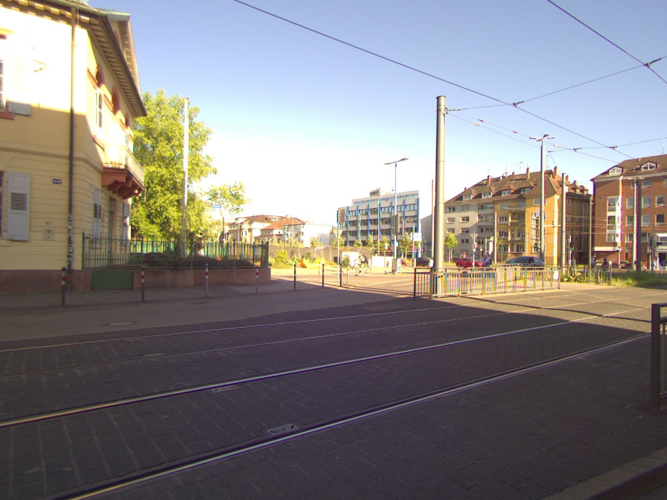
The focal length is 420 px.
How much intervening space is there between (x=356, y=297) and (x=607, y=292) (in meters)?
9.88

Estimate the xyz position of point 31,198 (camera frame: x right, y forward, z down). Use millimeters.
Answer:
(-9631, 12883, -1582)

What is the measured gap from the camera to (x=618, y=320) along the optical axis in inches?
359

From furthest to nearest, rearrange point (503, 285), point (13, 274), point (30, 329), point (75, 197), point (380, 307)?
point (503, 285) > point (75, 197) > point (13, 274) > point (380, 307) > point (30, 329)

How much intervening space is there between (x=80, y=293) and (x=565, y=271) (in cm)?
2327

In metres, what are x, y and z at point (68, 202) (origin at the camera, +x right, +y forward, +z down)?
(-8.74, 13.37, -1.49)

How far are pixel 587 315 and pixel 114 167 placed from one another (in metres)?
16.4

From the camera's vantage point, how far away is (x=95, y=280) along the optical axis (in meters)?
14.0

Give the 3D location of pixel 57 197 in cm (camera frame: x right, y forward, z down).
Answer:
(-903, 1327, -165)

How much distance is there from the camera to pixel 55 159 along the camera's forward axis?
1321 cm

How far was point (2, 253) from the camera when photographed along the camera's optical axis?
12455 mm

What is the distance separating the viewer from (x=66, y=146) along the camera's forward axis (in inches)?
526

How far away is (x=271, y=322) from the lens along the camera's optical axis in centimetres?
818

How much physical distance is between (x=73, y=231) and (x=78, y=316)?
600cm

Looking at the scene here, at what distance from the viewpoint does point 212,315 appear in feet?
29.5

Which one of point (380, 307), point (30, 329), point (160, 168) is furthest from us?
point (160, 168)

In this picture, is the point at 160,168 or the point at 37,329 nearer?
the point at 37,329

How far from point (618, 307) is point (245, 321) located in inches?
391

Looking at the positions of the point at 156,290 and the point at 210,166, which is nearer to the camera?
the point at 156,290

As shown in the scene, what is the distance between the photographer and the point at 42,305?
1016cm

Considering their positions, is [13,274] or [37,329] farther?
[13,274]

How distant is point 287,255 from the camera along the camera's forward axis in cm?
5020

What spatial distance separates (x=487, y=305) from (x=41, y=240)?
13.8 metres
